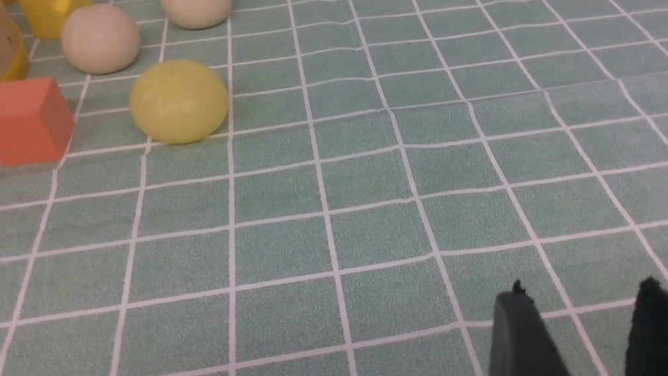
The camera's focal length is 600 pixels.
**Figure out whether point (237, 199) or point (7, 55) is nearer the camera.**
Point (237, 199).

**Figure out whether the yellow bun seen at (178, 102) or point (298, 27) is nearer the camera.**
The yellow bun seen at (178, 102).

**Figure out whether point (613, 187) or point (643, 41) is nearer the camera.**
Point (613, 187).

